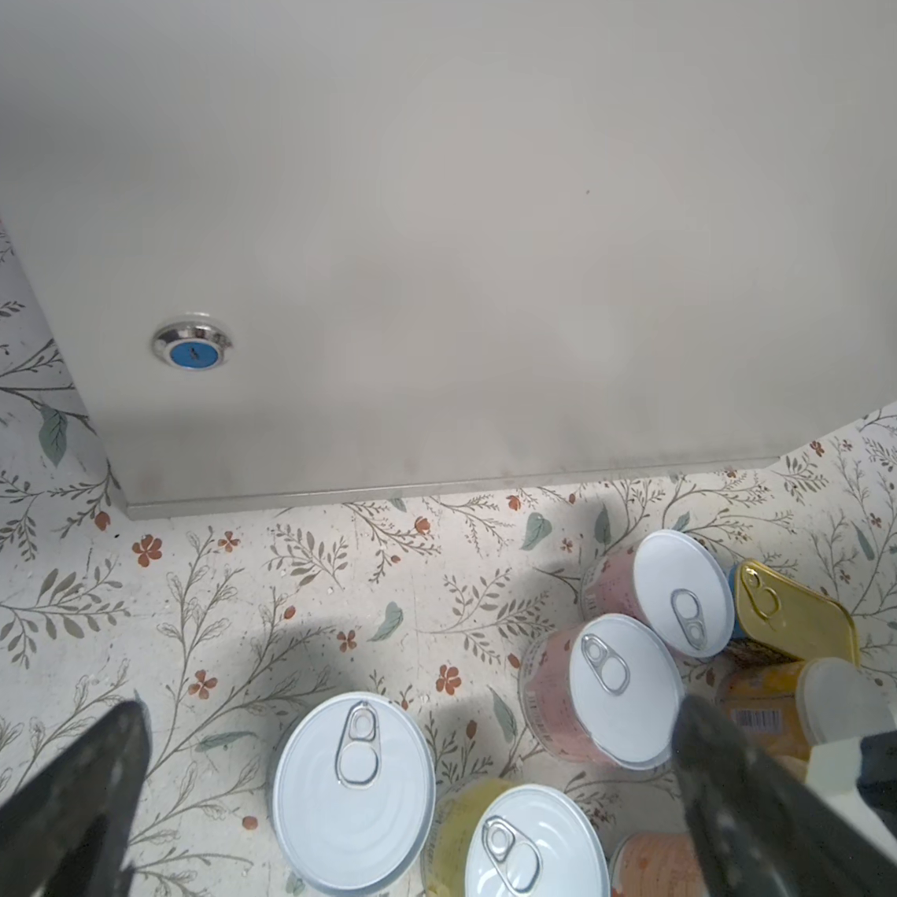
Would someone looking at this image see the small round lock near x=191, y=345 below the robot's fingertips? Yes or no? No.
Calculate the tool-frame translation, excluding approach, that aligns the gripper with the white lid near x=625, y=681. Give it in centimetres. Move 12.7 centimetres to the right and 17.1 centimetres down.
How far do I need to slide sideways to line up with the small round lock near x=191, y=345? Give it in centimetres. 7.2 centimetres to the left, roughly.
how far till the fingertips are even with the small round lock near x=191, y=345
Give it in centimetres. 11.4 centimetres more.
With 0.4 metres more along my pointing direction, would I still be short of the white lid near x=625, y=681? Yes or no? No.
